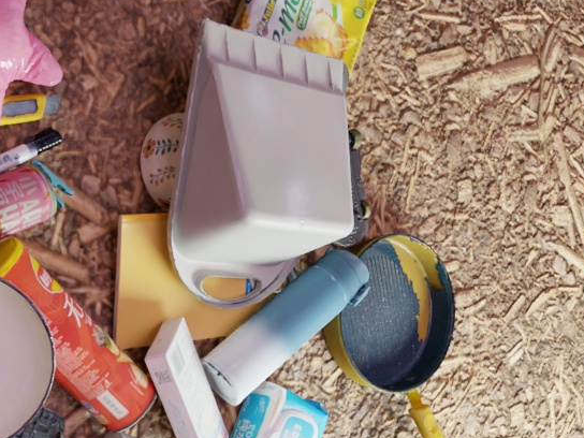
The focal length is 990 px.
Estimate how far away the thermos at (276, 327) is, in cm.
110.2
